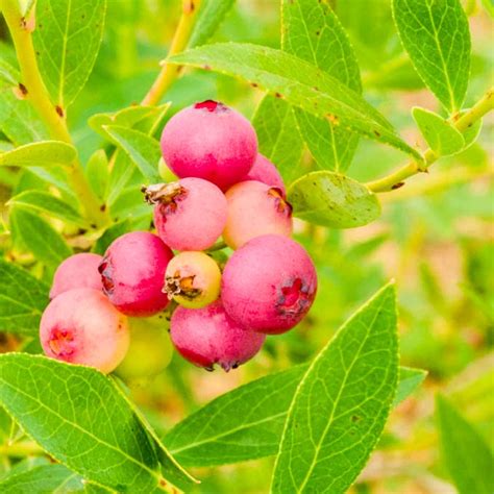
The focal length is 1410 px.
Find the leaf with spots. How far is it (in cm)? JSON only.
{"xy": [296, 87], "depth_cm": 20.0}
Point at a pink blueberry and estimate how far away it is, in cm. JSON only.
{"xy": [269, 285], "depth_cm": 19.6}
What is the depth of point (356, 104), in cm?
21.0
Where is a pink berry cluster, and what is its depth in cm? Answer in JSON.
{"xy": [187, 261], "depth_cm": 20.1}
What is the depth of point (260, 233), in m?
0.205
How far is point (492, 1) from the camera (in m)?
0.211
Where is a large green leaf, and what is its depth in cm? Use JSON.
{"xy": [250, 419], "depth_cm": 23.8}
